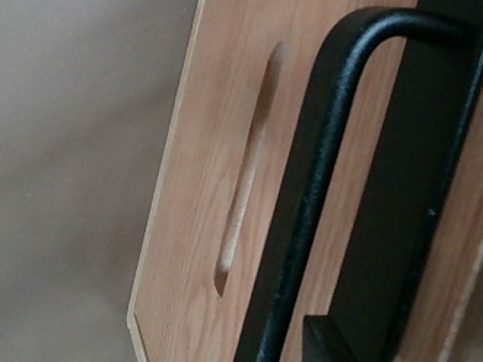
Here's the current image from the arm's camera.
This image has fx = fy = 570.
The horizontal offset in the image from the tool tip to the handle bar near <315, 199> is 5 centimetres right.
